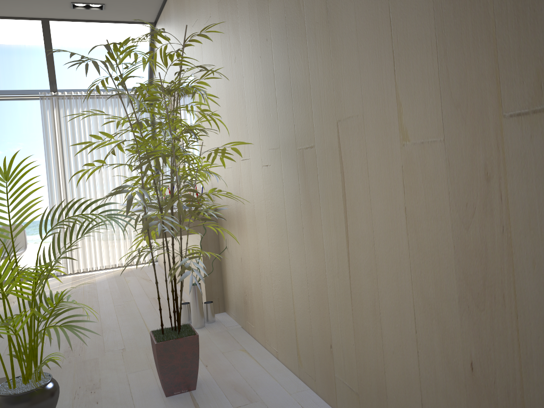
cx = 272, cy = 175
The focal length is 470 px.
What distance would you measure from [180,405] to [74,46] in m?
15.1

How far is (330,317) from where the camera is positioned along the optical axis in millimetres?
1921

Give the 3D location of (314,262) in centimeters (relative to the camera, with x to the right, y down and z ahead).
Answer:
(18, 37, 202)

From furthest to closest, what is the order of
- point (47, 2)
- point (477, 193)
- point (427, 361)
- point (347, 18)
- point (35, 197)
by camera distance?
1. point (35, 197)
2. point (47, 2)
3. point (347, 18)
4. point (427, 361)
5. point (477, 193)

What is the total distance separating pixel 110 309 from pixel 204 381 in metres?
1.77

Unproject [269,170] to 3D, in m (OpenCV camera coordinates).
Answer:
(-0.02, -0.03, 2.42)

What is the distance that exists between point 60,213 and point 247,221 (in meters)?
1.09

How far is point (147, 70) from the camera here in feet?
50.8

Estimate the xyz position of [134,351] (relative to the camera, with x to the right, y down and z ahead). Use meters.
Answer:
(-0.82, 1.05, 2.81)

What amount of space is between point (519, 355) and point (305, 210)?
1.09 m

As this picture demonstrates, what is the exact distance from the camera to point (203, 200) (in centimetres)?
220

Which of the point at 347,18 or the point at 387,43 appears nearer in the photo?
the point at 387,43

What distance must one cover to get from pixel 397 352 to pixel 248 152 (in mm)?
1473

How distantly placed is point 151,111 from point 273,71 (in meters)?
0.61

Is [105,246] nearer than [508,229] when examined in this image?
No

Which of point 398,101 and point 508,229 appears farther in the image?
point 398,101

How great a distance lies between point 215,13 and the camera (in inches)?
121

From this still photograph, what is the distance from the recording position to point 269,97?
2327 millimetres

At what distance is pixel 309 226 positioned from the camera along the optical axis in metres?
2.03

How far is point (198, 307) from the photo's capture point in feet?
10.3

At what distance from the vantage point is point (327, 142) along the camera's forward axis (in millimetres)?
1822

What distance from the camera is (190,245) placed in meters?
3.76

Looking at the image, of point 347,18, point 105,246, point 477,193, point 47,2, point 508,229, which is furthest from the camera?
point 105,246
